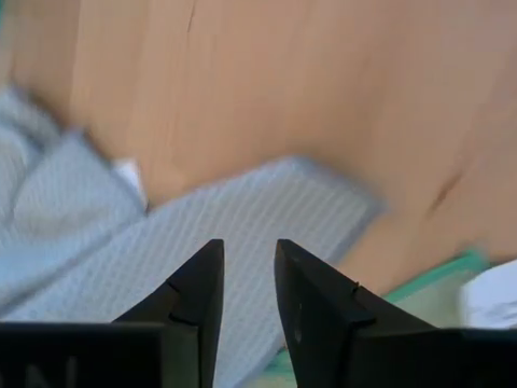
Tell me the distance between the camera and the small white tag at pixel (x=509, y=296). [cm] Answer in a sentence. Answer: I'd say 18.9 centimetres.
Compute the lateral displacement of the small white tag at pixel (x=509, y=296) from the center of the fingertips. [cm] Answer in a sentence. Answer: I'd say 14.9 centimetres right.
Would you say the light grey waffle-weave towel at pixel (x=79, y=254) is left or right of the gripper? Tell me briefly. Answer: Confirmed: left.
Could you estimate how far the light grey waffle-weave towel at pixel (x=79, y=254) is from the camera (cm)? Answer in a sentence. Answer: It's 24.0 centimetres away.
Relative to the claw's center line in the wrist camera, how far up or down is the small white tag at pixel (x=509, y=296) (cm)? Tell me briefly. Answer: Looks like 6.1 centimetres down.
